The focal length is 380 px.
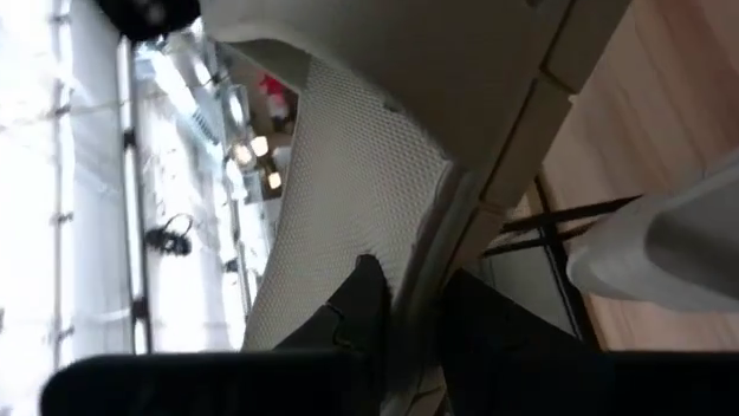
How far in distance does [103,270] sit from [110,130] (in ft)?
4.176

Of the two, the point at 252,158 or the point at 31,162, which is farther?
the point at 252,158

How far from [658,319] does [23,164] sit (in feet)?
11.140

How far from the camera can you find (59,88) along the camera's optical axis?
117.40 inches

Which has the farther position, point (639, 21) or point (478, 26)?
point (639, 21)

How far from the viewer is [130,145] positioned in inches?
135.21

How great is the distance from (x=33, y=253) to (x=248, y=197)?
2.067 meters

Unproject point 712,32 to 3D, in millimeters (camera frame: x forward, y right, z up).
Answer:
(291, 264, 135)

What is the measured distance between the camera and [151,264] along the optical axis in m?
3.308

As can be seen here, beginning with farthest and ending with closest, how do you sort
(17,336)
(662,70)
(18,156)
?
(18,156) > (17,336) > (662,70)

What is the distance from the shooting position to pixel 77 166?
2.929 m

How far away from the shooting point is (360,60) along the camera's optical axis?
83 millimetres

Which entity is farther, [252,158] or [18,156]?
[252,158]

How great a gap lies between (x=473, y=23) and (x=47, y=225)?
3.339 meters

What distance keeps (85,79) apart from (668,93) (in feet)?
13.423

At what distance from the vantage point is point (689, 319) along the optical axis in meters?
0.350

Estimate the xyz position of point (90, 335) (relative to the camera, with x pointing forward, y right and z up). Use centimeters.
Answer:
(265.1, -194.5, -88.6)

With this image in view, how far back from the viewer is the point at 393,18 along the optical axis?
7.9cm

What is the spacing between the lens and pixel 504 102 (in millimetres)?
78

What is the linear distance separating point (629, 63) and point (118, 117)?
4.103 meters

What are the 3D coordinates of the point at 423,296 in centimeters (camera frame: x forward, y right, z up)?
(8.7, 1.2, -2.0)

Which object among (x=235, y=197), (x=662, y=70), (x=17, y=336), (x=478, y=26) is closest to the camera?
(x=478, y=26)

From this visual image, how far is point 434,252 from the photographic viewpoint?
8.5 centimetres
